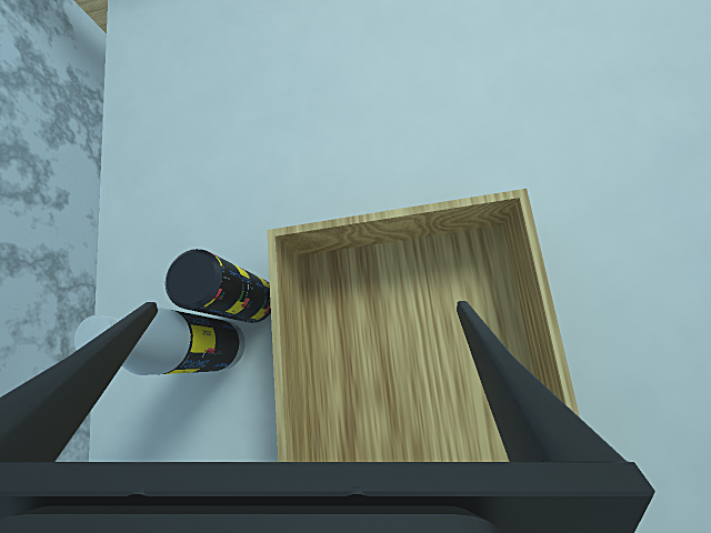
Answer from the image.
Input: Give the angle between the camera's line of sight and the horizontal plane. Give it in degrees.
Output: 74
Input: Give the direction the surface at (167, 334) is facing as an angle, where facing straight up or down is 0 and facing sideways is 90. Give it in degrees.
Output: 67
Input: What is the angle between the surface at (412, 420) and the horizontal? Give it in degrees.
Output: 0
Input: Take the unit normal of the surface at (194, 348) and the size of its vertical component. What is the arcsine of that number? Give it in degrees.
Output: 0
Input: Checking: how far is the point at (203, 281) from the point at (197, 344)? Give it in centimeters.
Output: 6.6
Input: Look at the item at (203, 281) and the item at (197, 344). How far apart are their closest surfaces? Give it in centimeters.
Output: 0.9
